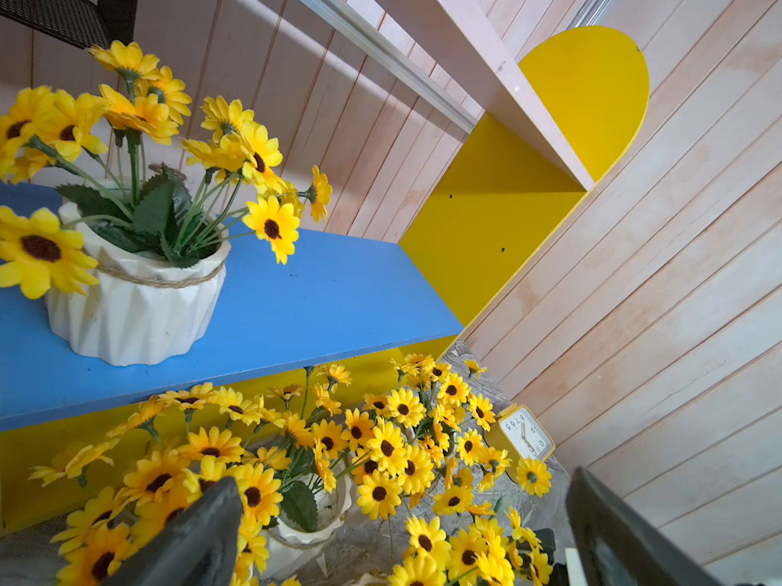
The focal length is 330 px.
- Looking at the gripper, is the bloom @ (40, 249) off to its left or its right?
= left
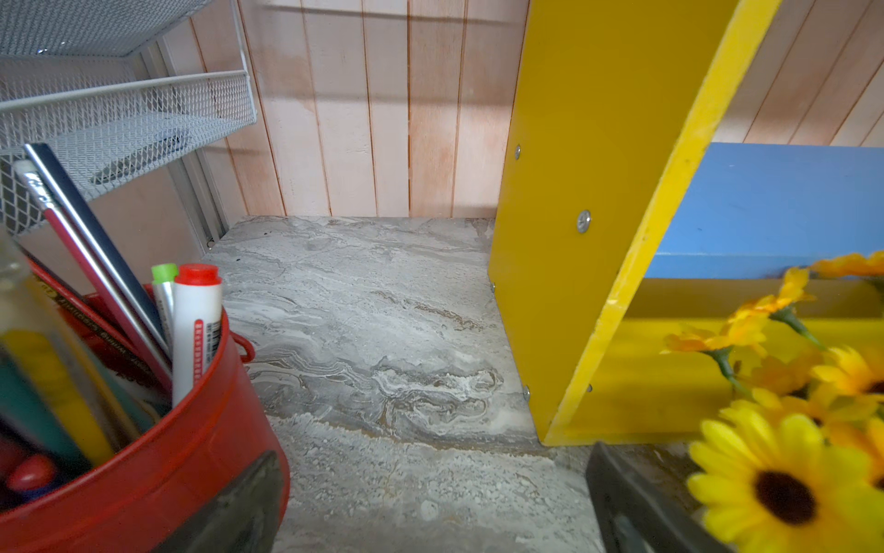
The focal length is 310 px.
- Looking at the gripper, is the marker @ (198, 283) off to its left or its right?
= left
